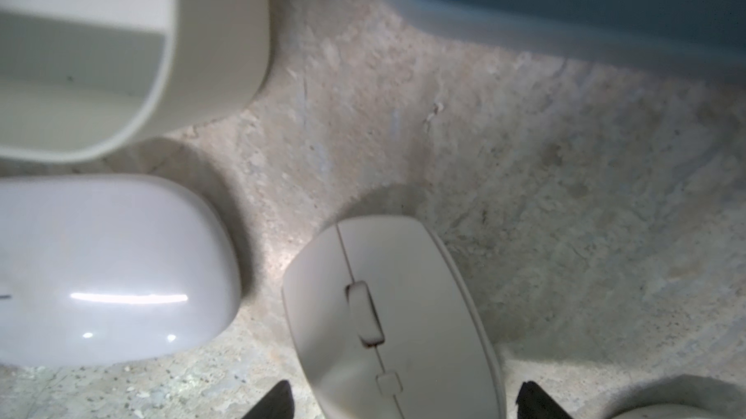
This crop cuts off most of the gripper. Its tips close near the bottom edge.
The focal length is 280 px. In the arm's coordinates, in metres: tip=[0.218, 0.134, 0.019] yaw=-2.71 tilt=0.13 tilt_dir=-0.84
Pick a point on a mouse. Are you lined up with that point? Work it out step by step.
Mouse: at (122, 284)
Where the gripper would land: (400, 400)
Offset right in the picture ~ -0.086 m
Offset up in the picture ~ 0.040 m
Picture right, in the arm's axes = (cos(yaw), sin(yaw)) = (cos(-2.71), sin(-2.71)) = (-0.908, -0.418)
Picture up, in the arm's axes = (-sin(yaw), cos(yaw)) = (0.418, -0.908)
Move = offset right * picture right + offset up * picture up = -0.086 * (-0.908, -0.418) + 0.040 * (0.418, -0.908) = (0.095, 0.000) m
New position = tip + move = (0.218, 0.134) + (0.095, 0.000) = (0.313, 0.134) m
Distance to move = sqrt(0.095**2 + 0.000**2) = 0.095 m
Lined up (within 0.02 m)? 0.095 >= 0.02, so no
